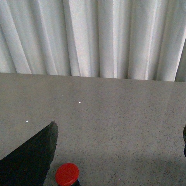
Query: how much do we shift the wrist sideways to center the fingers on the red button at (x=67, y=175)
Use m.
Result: 0.068 m to the left.
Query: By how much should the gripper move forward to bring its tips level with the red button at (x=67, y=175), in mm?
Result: 68 mm.
